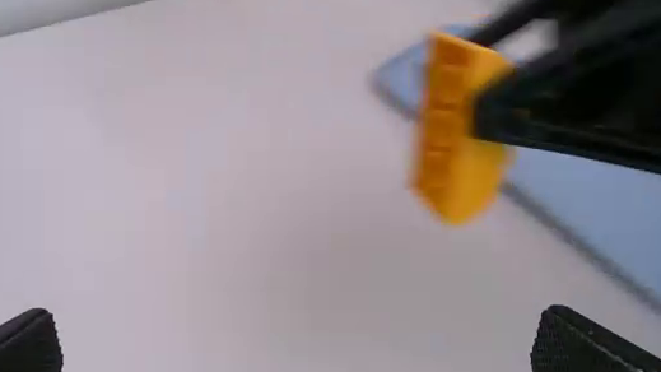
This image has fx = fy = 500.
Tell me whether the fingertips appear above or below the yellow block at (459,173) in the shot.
The fingertips appear below the yellow block at (459,173) in the shot.
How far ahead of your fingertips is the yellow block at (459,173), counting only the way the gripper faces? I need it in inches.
Approx. 3.2 inches.
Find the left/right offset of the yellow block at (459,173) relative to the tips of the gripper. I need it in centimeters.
Should be 5.5 centimeters right.
